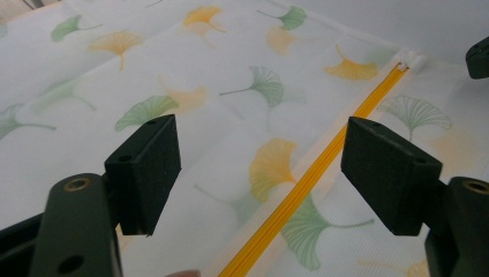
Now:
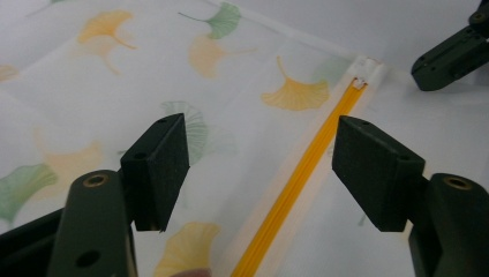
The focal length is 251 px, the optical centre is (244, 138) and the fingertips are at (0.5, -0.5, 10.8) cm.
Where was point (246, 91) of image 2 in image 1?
[312, 65]
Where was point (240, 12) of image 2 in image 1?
[305, 13]
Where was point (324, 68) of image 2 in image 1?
[374, 55]
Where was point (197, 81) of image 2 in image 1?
[274, 56]
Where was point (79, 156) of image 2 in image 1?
[191, 94]
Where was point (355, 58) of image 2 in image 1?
[399, 49]
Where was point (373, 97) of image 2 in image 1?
[414, 78]
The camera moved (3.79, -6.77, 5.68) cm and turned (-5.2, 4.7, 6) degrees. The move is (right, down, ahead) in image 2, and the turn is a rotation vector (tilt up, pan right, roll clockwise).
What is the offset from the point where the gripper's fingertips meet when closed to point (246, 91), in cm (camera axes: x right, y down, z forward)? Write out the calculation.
Match in image 1: (312, 65)
Lens distortion: small
With the camera's turn undone = (312, 65) rotated by (5.2, -4.7, -6) degrees = (283, 35)
Shift in y = 35 - 91 = -56 px
Pixels from centre = 35 - 138 = -103 px
Depth = (focal length × move down - pixels from centre × move ahead) / shift = (251 × (-6.77) - (-103) × 5.68) / (-56) = (-1699.27 - (-585.04)) / (-56) = -1114.23 / (-56) = 19.9 cm
Right of the camera = (x - centre x) × depth / focal length = (246 - 244) × 19.9 / 251 = 0.2 cm
Down from the camera = (y - centre y) × depth / focal length = (91 - 138) × 19.9 / 251 = -3.7 cm
Offset = (right, down, depth) - fingertips = (0.2, -3.7, 19.9) - (0.5, -0.5, 10.8) = (-0.3, -3.2, 9.1) cm
If I closed now, would that point be between the fingertips? no
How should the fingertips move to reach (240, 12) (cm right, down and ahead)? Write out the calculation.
Match in image 1: (305, 13)
Lens distortion: small
With the camera's turn undone = (305, 13) rotated by (5.2, -4.7, -6) degrees = (271, -20)
Shift in y = -20 - 12 = -32 px
Pixels from centre = -20 - 138 = -158 px
Depth = (focal length × move down - pixels from centre × move ahead) / shift = (251 × (-6.77) - (-158) × 5.68) / (-32) = (-1699.27 - (-897.44)) / (-32) = -801.83 / (-32) = 25.1 cm
Right of the camera = (x - centre x) × depth / focal length = (240 - 244) × 25.1 / 251 = -0.4 cm
Down from the camera = (y - centre y) × depth / focal length = (12 - 138) × 25.1 / 251 = -12.6 cm
Offset = (right, down, depth) - fingertips = (-0.4, -12.6, 25.1) - (0.5, -0.5, 10.8) = (-0.9, -12.1, 14.3) cm
If I closed now, would that point be between the fingertips? no
